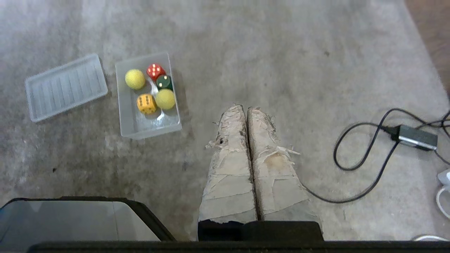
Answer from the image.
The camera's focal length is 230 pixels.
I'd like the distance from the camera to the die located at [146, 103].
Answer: I'd say 71.6 cm.
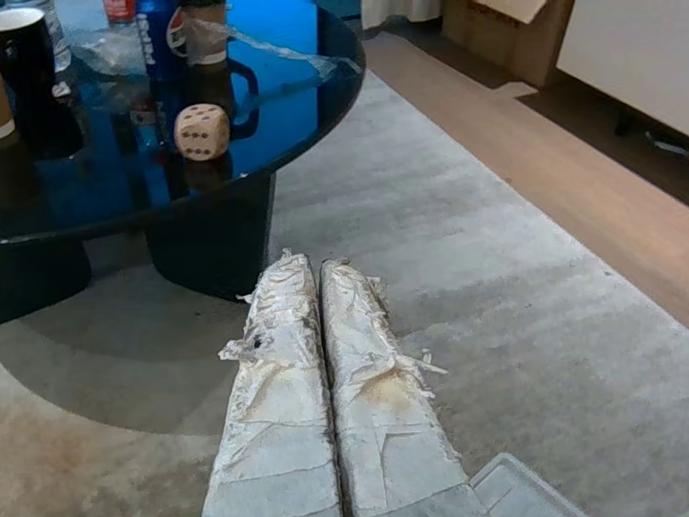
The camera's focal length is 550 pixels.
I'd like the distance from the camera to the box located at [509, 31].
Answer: I'd say 172.2 cm.
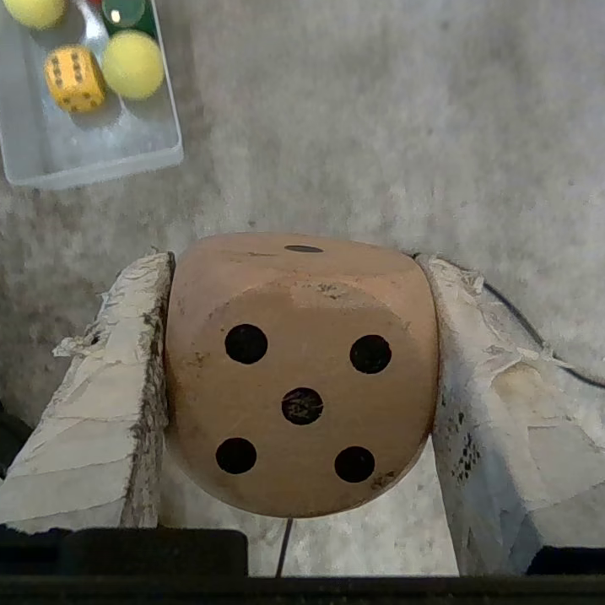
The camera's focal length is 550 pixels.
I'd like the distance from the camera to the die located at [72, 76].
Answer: I'd say 55.5 cm.
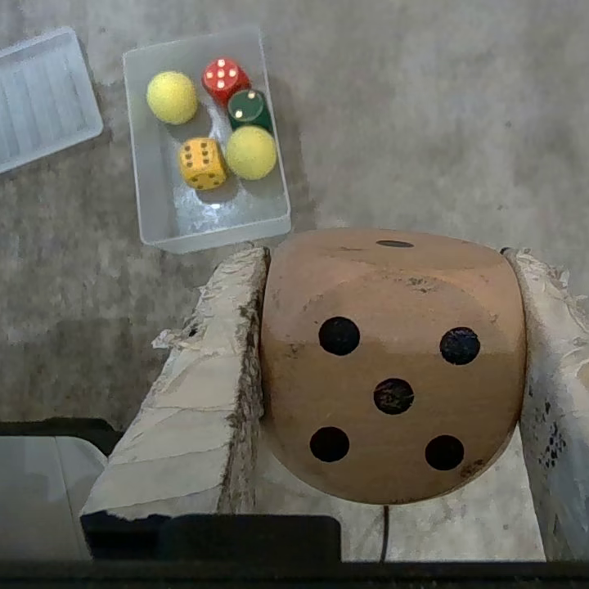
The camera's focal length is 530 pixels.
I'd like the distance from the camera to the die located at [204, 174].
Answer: I'd say 65.6 cm.
